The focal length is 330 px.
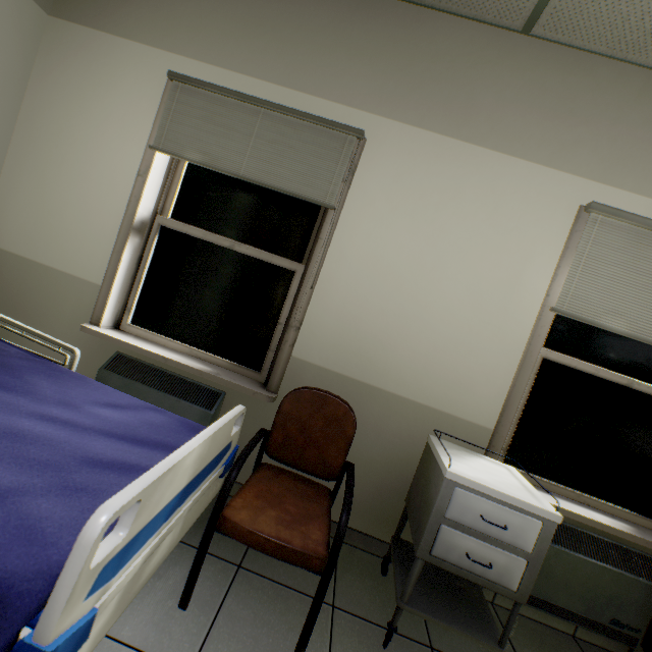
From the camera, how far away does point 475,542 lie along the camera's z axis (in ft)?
4.64

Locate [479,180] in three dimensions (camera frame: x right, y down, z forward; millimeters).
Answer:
(936, -886, 1990)

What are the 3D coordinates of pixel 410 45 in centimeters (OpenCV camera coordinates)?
(52, -173, 201)

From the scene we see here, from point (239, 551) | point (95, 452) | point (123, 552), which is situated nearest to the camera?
point (123, 552)

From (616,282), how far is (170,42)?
316 centimetres

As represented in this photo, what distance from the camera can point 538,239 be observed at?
197cm

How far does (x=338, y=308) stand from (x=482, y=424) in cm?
114

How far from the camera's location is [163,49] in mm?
2143

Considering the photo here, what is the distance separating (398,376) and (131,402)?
147 cm

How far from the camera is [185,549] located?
162 cm

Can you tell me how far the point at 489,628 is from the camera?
1.49 meters

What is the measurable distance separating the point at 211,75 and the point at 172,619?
2911mm

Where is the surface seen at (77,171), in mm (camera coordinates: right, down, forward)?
(-1679, -1045, 2207)

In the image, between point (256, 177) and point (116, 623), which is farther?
point (256, 177)

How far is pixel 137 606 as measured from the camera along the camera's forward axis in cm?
129

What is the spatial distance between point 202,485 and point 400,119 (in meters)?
2.26

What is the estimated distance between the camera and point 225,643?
1.27 m

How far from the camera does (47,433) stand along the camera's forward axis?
3.72 ft

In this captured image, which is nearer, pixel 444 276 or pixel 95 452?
pixel 95 452

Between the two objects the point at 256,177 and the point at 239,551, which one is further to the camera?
the point at 256,177

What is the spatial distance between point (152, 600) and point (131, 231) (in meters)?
2.02

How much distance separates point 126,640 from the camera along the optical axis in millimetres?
1170

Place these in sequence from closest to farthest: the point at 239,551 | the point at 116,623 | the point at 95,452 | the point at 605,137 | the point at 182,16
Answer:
the point at 95,452, the point at 116,623, the point at 239,551, the point at 605,137, the point at 182,16
